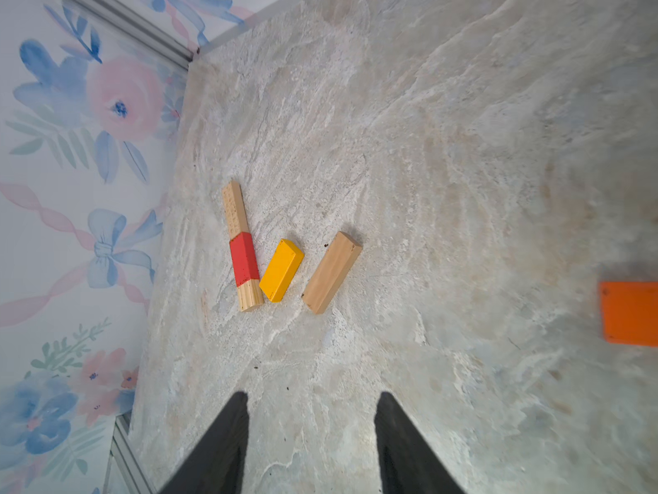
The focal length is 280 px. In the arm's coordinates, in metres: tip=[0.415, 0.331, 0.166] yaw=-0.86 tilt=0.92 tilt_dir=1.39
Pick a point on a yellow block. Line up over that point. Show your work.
Yellow block: at (284, 265)
Where the gripper would land: (443, 355)
Gap right in the image ≈ -0.154 m
Gap up in the image ≈ 0.074 m
Image right, in the arm's axes = (cos(yaw), sin(yaw)) = (cos(-0.86), sin(-0.86)) = (0.652, -0.758)
Image up, in the arm's axes = (-sin(yaw), cos(yaw)) = (0.758, 0.652)
Move = gap right × image right + gap up × image up = -0.154 × (0.652, -0.758) + 0.074 × (0.758, 0.652) = (-0.044, 0.165) m
Goal = tip + move = (0.415, 0.331) + (-0.044, 0.165) = (0.371, 0.496) m
Length of the move = √((-0.044)² + 0.165²) = 0.171 m
Already lined up (within 0.02 m)? 0.171 ≥ 0.02, so no
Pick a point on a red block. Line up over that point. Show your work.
Red block: at (242, 249)
Where the gripper would land: (443, 355)
Gap right in the image ≈ -0.226 m
Gap up in the image ≈ 0.099 m
Image right, in the arm's axes = (cos(yaw), sin(yaw)) = (cos(-0.86), sin(-0.86)) = (0.652, -0.758)
Image up, in the arm's axes = (-sin(yaw), cos(yaw)) = (0.758, 0.652)
Move = gap right × image right + gap up × image up = -0.226 × (0.652, -0.758) + 0.099 × (0.758, 0.652) = (-0.072, 0.236) m
Goal = tip + move = (0.415, 0.331) + (-0.072, 0.236) = (0.343, 0.567) m
Length of the move = √((-0.072)² + 0.236²) = 0.247 m
Already lined up (within 0.02 m)? 0.247 ≥ 0.02, so no
